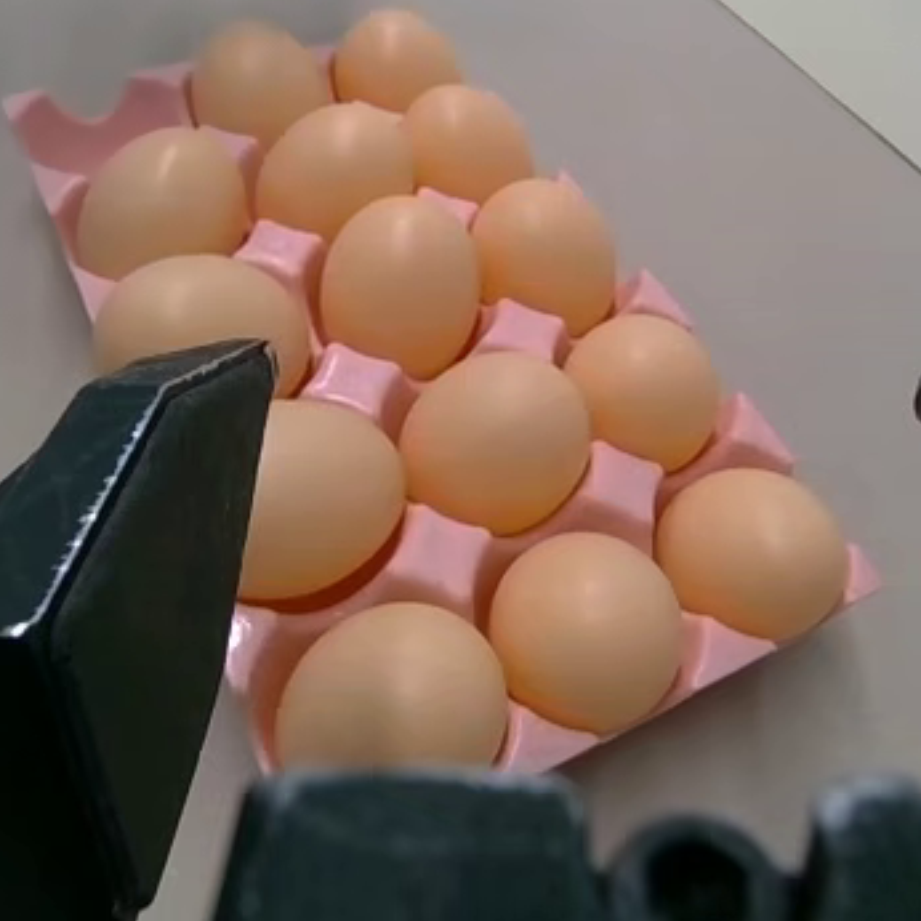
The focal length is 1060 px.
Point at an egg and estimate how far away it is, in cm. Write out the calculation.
Position in the image: (749, 549)
Edge pixels: (708, 477), (800, 630)
Apparent span = √((800 − 708)² + (630 − 477)²) = 179 px
Physical span ≈ 3.8 cm
Distance = focal length × physical span ÷ apparent span = 1060 × 3.8 ÷ 179 = 22.5 cm
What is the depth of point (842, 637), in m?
0.26
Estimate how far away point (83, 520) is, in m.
0.06
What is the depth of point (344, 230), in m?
0.27
